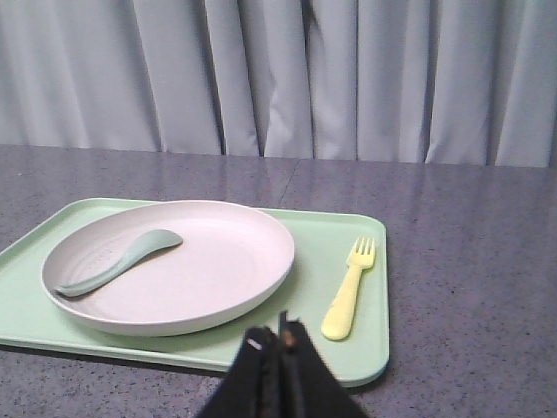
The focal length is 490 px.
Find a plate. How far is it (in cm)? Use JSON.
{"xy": [233, 259], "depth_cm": 49.3}
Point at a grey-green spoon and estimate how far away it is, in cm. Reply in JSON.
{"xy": [153, 240], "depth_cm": 49.9}
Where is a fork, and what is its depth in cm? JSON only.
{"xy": [337, 320], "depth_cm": 39.3}
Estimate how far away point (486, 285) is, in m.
0.45
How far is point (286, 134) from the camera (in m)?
0.79
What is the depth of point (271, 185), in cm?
68.9
